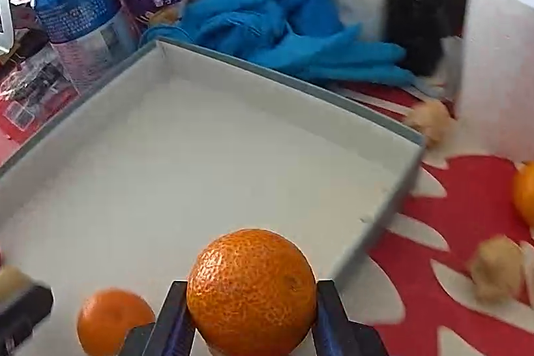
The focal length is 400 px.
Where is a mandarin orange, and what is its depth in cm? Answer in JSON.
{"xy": [251, 295], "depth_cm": 9.5}
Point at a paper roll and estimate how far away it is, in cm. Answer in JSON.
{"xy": [527, 57], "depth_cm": 15.1}
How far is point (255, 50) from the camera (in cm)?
26.3
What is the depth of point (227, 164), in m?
0.231
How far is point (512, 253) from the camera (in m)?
0.143
